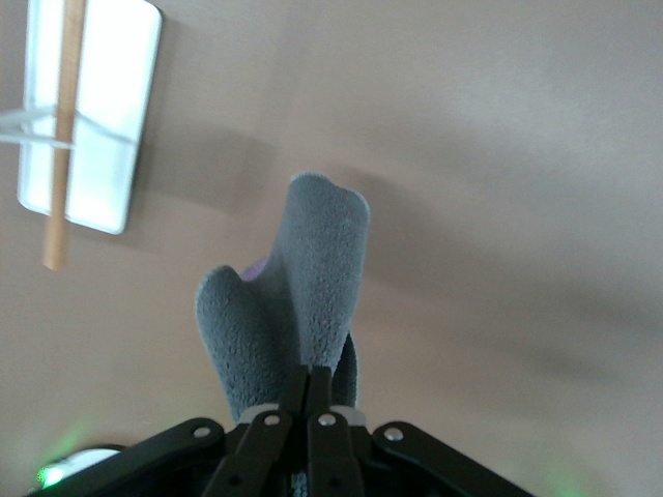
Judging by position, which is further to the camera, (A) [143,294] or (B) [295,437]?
(A) [143,294]

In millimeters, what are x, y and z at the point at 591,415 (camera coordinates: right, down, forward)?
(420, 267, 652)

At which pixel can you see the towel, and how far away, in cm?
[300,289], 18.5 cm

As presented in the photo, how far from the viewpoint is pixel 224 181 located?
0.45 m

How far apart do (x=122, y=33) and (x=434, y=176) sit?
1.128 ft

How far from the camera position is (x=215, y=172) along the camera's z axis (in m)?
0.44

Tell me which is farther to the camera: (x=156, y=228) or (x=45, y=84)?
(x=156, y=228)

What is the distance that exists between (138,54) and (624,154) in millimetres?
533

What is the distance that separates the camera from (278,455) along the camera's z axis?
99mm

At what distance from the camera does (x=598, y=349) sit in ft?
1.93

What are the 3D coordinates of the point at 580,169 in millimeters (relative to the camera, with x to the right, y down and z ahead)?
(287, -98, 464)

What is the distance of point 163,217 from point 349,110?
0.794ft

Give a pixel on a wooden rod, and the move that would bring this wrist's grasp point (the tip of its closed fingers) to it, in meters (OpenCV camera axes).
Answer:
(63, 136), offset (-0.205, -0.155, 0.152)

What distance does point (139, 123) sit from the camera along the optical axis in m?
0.41

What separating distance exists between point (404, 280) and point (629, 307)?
329mm

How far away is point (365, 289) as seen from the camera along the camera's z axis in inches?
20.42

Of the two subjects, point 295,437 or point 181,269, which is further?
point 181,269

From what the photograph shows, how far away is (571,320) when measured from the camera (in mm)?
562

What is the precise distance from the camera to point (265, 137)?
0.43 metres
